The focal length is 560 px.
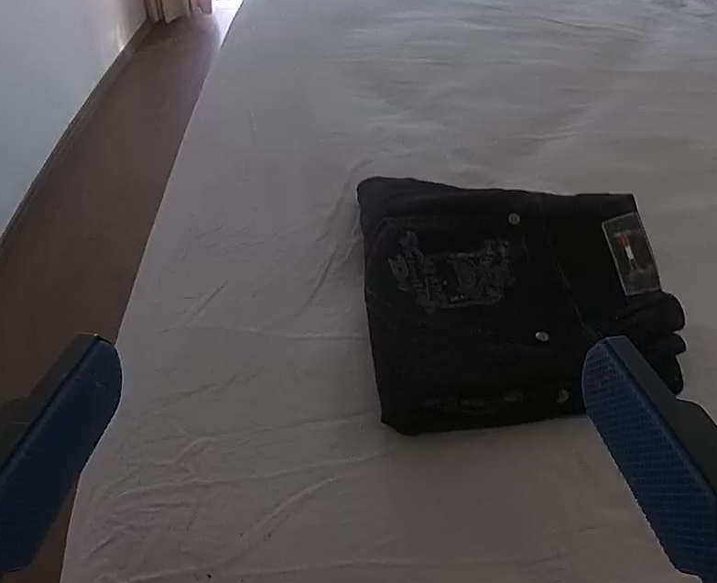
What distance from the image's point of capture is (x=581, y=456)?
15.37 inches

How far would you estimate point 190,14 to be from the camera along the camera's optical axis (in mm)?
2875

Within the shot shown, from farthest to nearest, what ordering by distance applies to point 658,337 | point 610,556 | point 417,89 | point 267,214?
point 417,89, point 267,214, point 658,337, point 610,556

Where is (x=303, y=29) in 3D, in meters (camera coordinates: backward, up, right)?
(-0.906, 0.448, -0.096)

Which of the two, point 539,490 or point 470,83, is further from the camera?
point 470,83

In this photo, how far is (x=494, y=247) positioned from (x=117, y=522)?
38.6 centimetres

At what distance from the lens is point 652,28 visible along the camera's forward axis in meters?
0.985

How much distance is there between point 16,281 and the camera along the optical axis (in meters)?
1.619

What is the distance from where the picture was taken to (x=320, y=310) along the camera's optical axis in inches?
19.20

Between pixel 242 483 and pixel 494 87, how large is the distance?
0.639 m

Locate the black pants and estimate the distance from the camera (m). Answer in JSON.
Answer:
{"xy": [513, 309], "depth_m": 0.459}

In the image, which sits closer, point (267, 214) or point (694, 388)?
point (694, 388)

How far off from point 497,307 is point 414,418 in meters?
0.127

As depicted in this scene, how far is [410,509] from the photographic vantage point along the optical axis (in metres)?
0.373

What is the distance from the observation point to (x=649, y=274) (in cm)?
48.7

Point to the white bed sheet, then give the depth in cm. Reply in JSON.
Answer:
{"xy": [459, 66], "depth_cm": 81.6}

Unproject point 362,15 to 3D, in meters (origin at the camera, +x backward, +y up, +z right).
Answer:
(-0.956, 0.502, 0.008)

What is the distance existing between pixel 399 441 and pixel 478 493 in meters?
0.070

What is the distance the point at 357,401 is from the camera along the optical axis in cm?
43.0
